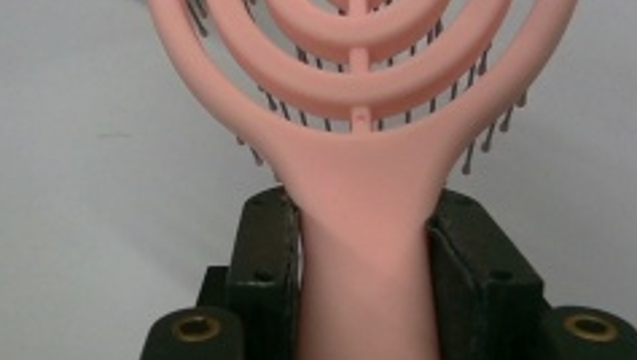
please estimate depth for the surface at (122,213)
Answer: 7.5in
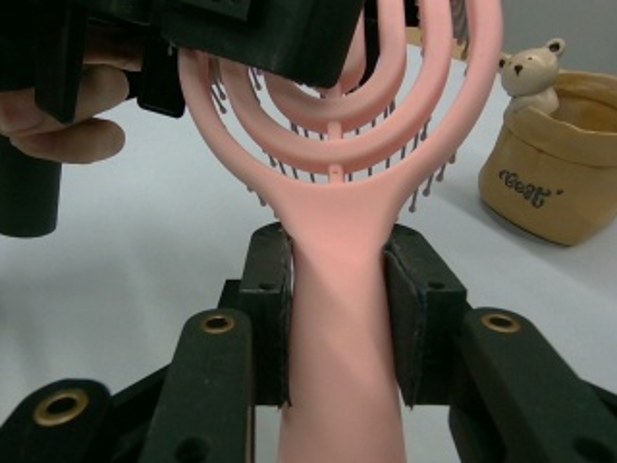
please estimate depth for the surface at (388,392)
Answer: 3.3in
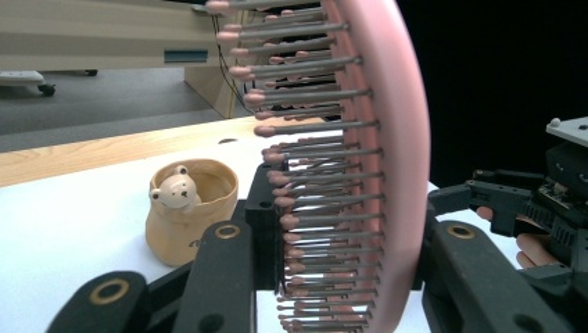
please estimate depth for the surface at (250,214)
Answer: 3.2in
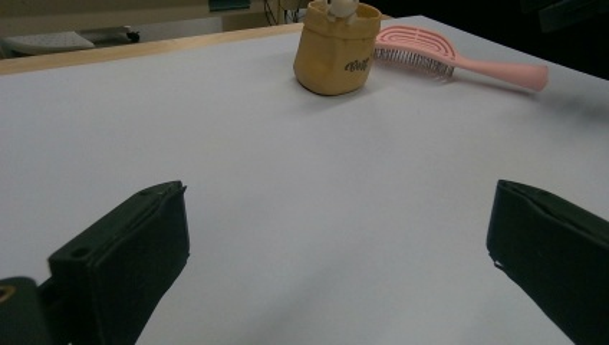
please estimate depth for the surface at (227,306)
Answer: 6.0in
